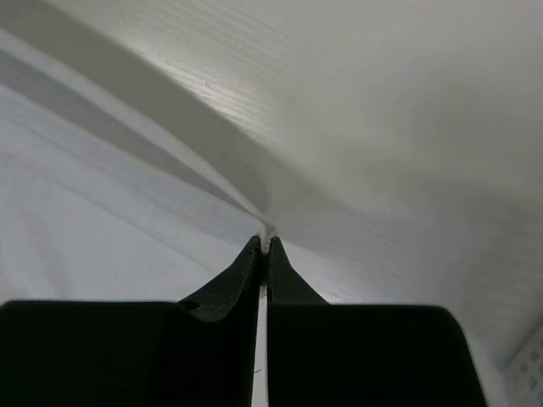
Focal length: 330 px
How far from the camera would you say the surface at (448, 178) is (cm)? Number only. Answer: 20.4
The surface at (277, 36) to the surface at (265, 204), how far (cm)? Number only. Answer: 10.2
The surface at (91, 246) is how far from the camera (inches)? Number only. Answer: 9.4
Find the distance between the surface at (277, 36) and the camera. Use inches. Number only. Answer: 7.6
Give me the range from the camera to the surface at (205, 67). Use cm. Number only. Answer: 20.0
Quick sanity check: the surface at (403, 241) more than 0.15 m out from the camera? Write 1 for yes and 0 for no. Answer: 1
